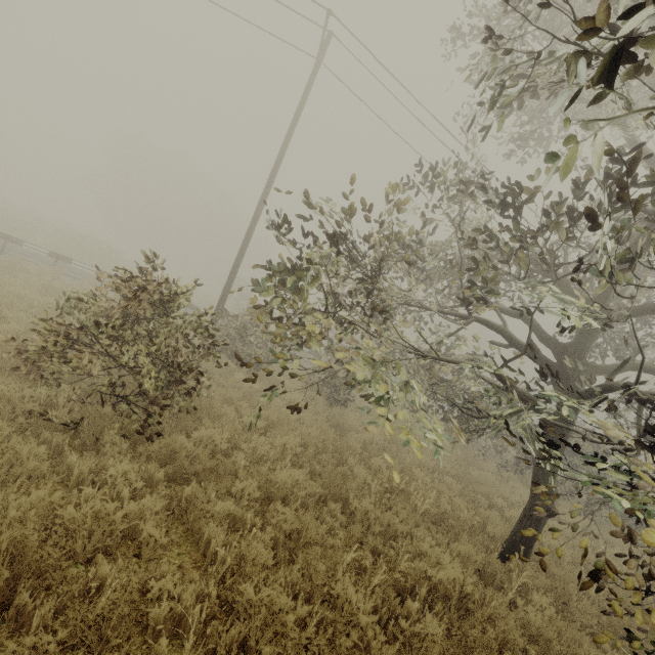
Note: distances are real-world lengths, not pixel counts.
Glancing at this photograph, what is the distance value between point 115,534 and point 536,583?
21.8 feet

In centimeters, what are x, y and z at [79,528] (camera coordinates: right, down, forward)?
(-242, 196, 319)

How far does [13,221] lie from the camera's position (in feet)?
79.3

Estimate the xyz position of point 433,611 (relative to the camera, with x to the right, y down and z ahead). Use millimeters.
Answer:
(1329, 3564, 4109)

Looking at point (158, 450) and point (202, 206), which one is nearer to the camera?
point (158, 450)

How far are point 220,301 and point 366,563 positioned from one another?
10.3m

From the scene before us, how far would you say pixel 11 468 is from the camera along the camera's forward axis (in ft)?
13.2

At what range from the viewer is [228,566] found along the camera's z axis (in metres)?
3.91

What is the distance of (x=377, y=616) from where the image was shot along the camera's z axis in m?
3.80

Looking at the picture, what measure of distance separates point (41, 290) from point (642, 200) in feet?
48.0

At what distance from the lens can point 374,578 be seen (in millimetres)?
4156

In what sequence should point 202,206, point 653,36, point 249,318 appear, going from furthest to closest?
point 202,206, point 249,318, point 653,36

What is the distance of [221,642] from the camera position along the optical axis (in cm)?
272

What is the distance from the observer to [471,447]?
13711mm

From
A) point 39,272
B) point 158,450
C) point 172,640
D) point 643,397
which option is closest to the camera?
point 172,640

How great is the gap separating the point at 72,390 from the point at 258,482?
3.61 m

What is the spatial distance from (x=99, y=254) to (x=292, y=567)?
28.1 m

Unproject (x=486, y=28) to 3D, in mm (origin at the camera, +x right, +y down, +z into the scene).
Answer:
(1263, -2376, 2600)

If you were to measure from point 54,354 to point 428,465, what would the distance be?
9.41 metres

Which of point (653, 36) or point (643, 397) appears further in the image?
point (643, 397)

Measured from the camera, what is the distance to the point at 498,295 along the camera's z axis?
16.4 ft

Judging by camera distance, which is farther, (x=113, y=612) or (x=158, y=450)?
(x=158, y=450)

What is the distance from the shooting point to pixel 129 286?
493 centimetres
